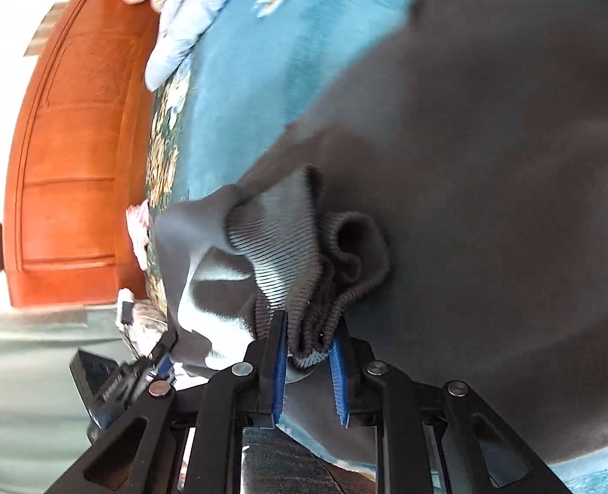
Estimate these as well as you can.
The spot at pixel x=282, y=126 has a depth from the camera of 19.9 cm.
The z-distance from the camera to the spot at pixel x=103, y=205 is 71.3 cm.
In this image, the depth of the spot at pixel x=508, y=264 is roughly 8.6 cm.
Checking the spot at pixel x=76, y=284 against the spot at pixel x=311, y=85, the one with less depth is the spot at pixel x=311, y=85.
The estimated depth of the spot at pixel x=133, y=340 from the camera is 62.5 cm.
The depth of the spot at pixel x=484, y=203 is 9.3 cm.
